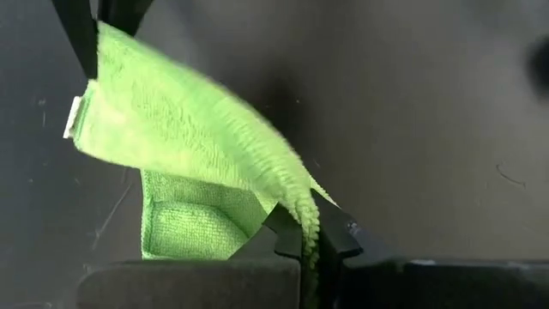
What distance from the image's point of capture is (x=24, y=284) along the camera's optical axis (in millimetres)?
183

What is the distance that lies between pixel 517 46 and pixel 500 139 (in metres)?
0.09

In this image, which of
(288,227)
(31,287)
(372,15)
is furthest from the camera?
(372,15)

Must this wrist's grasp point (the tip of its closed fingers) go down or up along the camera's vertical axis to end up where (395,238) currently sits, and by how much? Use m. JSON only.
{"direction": "down", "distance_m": 0.037}

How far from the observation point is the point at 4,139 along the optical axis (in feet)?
0.68

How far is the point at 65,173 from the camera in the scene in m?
0.20

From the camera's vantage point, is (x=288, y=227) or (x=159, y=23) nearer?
(x=288, y=227)

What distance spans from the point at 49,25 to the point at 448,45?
33.3cm

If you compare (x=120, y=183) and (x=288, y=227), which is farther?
(x=120, y=183)

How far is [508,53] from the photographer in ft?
0.74

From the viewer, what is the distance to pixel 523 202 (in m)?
0.20

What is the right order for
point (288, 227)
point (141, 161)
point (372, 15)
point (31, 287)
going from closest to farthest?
point (288, 227) < point (141, 161) < point (31, 287) < point (372, 15)

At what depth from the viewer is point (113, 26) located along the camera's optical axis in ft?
0.39

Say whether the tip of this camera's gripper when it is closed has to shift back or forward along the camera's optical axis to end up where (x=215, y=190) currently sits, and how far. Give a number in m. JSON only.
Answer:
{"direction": "forward", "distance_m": 0.046}

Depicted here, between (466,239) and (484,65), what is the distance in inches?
5.52

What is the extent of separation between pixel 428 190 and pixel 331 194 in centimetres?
7.0

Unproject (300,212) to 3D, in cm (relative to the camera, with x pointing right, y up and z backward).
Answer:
(0.7, -1.6, -8.0)

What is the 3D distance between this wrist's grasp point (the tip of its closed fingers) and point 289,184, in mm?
22

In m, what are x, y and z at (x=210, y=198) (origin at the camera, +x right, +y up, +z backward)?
(-0.038, -0.024, -0.158)

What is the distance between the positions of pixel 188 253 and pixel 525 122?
26.0cm

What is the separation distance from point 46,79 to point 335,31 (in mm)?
237

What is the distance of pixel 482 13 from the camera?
236mm

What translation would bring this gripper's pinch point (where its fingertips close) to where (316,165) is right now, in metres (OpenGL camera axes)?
(0.018, 0.013, -0.093)

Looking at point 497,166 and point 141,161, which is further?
point 497,166

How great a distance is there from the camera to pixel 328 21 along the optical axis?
233 mm

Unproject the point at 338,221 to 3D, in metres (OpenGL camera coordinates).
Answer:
(0.017, -0.018, -0.076)

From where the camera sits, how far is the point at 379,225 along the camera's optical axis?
0.19 metres
